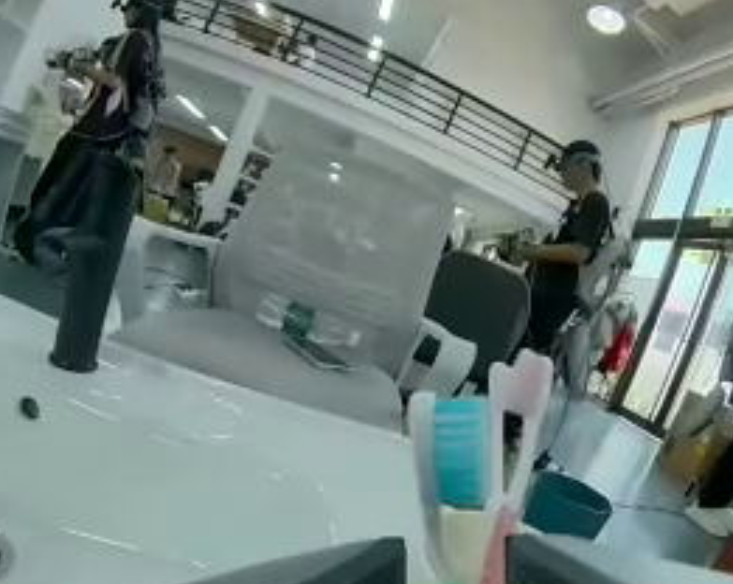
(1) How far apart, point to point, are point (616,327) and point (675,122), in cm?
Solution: Estimated: 320.8 centimetres.
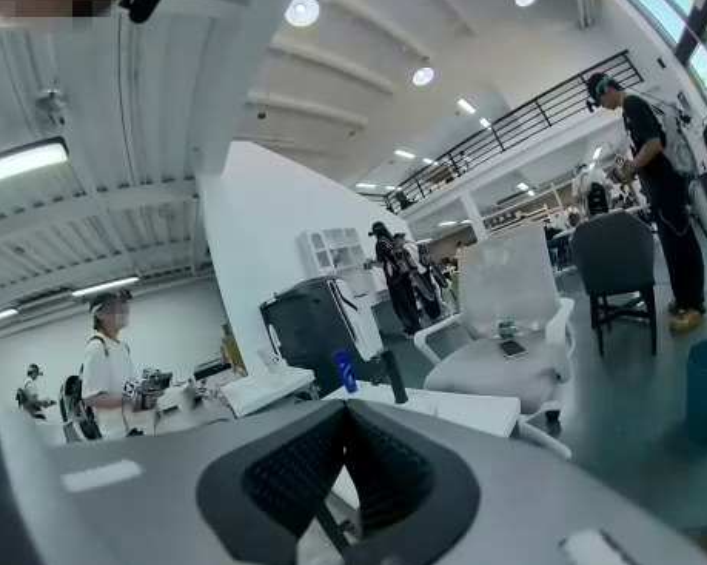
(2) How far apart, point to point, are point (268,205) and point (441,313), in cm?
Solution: Estimated: 312.2 centimetres.
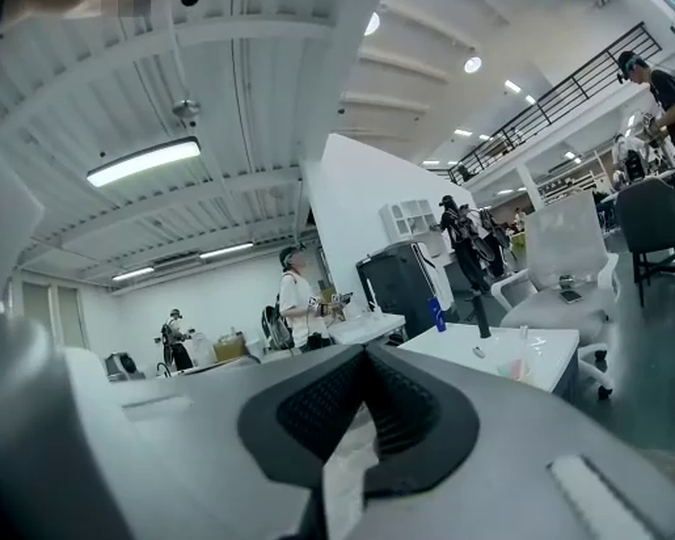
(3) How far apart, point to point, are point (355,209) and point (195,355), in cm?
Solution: Estimated: 461.0 centimetres.
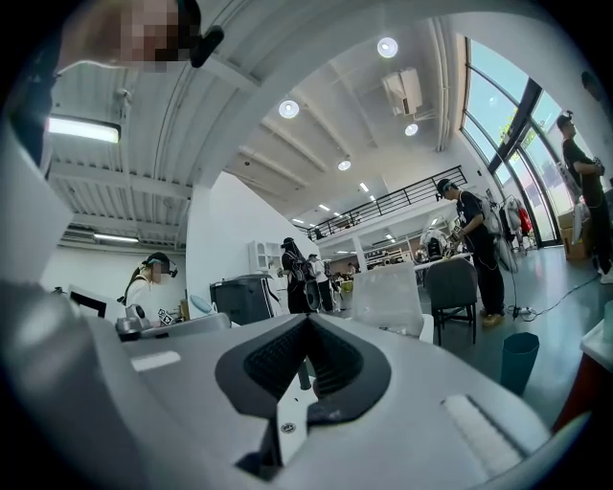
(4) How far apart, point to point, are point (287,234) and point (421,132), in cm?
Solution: Estimated: 635.2 centimetres.
